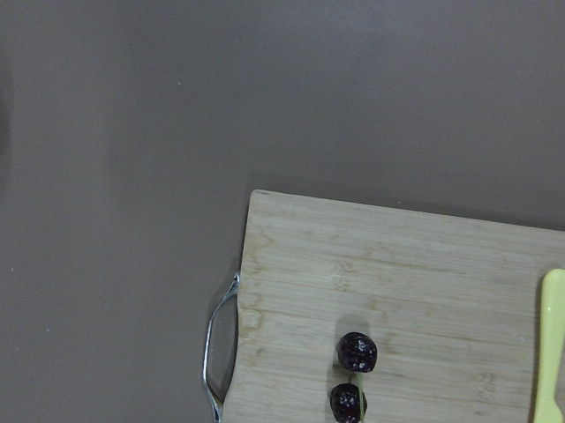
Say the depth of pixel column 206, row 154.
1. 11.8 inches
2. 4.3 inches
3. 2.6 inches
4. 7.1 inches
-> 1
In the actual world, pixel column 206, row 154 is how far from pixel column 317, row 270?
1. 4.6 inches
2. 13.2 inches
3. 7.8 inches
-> 1
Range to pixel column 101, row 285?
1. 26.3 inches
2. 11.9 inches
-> 2
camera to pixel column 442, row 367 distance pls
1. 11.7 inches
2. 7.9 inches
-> 1
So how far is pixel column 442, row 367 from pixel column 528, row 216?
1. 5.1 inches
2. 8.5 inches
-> 1
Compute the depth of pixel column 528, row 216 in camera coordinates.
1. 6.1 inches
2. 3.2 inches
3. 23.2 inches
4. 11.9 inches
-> 4
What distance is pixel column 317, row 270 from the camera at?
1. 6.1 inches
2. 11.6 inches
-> 2
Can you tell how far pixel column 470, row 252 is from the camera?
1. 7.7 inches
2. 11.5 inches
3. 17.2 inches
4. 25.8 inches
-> 2
